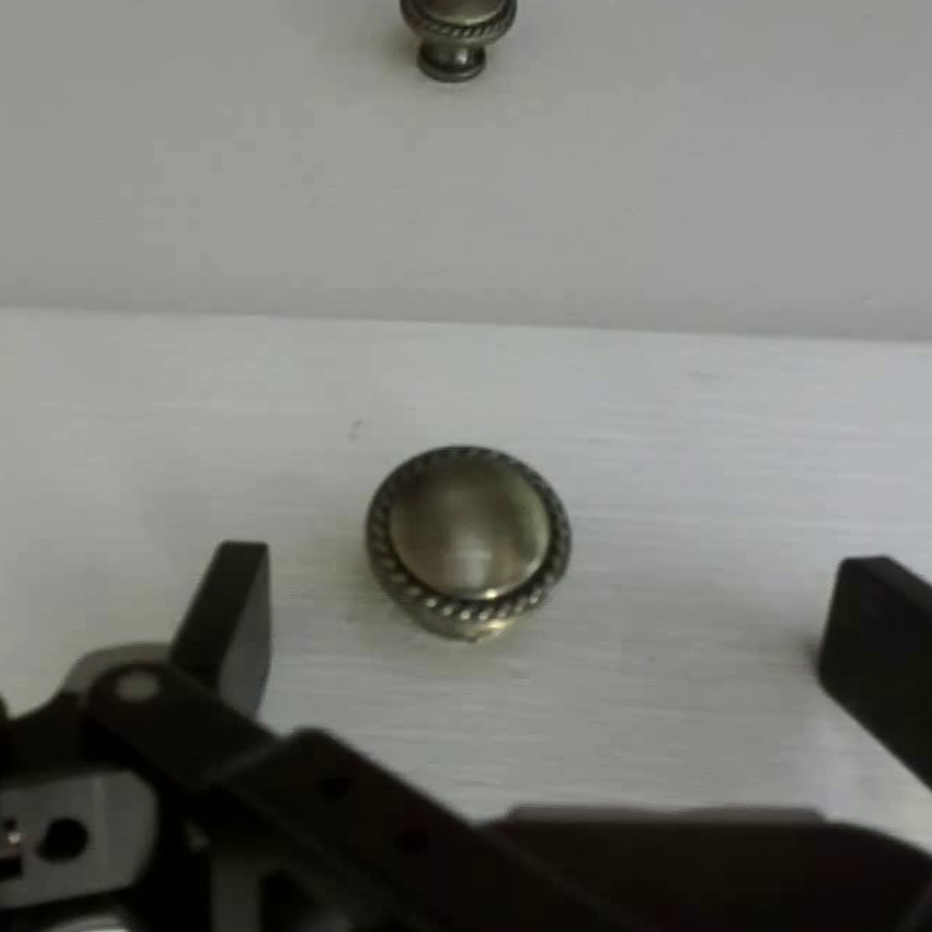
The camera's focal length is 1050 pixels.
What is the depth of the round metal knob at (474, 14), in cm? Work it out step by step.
Physical span ≈ 2.5 cm
Opposite edges: (417, 33), (515, 1)
Span in pixels = √((515 - 417)² + (33 - 1)²) = 103 px
Depth = focal length · physical span / span in pixels = 1050 · 2.5 / 103 = 25.5 cm
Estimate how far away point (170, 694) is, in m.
0.11
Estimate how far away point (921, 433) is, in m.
0.19
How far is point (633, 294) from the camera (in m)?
0.23
